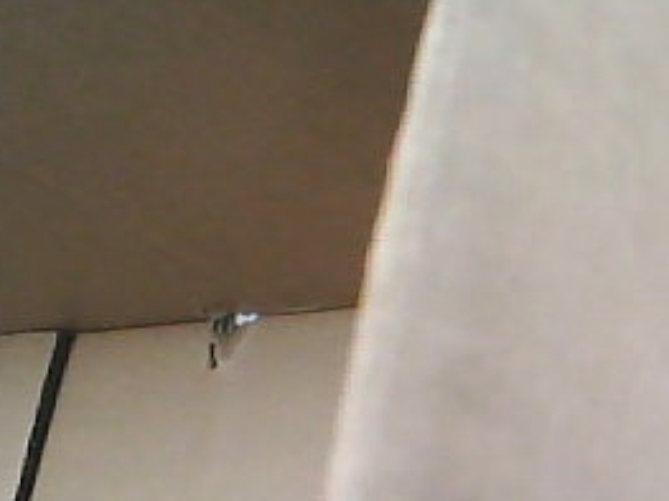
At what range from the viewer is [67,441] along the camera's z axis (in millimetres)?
424

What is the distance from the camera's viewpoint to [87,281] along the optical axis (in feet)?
1.23

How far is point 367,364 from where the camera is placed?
86mm

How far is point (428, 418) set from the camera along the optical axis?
0.09 metres

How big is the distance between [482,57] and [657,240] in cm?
3.0

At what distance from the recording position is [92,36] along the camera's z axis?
256mm

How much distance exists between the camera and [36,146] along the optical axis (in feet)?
1.04

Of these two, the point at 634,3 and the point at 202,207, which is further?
the point at 202,207

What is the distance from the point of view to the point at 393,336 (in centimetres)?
8.6

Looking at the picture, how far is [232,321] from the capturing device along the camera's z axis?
0.38m

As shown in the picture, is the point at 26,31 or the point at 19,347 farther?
the point at 19,347

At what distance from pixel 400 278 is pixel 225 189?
24.1 centimetres

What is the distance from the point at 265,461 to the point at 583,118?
0.29 metres

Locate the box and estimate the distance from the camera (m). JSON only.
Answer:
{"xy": [665, 202], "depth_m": 0.116}

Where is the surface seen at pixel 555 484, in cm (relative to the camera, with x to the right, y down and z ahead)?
(1.7, 1.8, 9.6)

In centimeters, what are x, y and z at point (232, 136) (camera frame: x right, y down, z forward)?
(-2.3, -2.6, 29.6)
